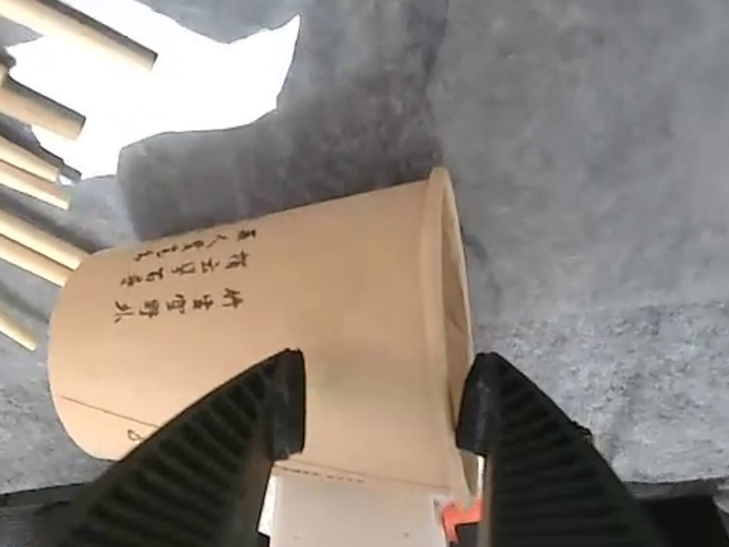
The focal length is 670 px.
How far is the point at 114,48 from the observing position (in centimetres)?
14.7

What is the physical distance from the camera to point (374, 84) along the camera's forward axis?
0.155m

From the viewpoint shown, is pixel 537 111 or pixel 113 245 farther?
pixel 113 245

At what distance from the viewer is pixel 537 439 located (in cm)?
10.6

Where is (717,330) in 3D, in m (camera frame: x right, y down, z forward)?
(0.108, 0.017, 0.209)

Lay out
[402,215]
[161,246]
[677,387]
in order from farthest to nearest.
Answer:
[677,387] → [161,246] → [402,215]

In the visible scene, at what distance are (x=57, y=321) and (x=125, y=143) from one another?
0.158 feet

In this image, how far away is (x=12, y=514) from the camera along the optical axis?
0.275 m

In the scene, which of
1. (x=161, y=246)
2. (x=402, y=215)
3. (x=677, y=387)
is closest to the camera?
(x=402, y=215)

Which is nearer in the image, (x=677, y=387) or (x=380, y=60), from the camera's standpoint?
(x=380, y=60)

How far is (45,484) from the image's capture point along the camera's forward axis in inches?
10.45

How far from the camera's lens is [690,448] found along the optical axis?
249mm

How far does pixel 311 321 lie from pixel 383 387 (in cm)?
2.1

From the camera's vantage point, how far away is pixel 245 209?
17.7 centimetres

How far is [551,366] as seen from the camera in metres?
0.219

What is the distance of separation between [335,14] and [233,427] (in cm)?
8.9

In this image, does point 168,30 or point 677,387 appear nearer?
point 168,30

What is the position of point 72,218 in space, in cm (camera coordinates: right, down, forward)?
(-7.7, -1.5, 17.9)

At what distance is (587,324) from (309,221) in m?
0.099

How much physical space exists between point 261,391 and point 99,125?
3.31 inches

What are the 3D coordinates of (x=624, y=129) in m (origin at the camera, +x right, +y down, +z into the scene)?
(0.062, -0.034, 0.162)

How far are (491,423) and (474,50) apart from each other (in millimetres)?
83

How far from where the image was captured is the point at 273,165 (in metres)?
0.168
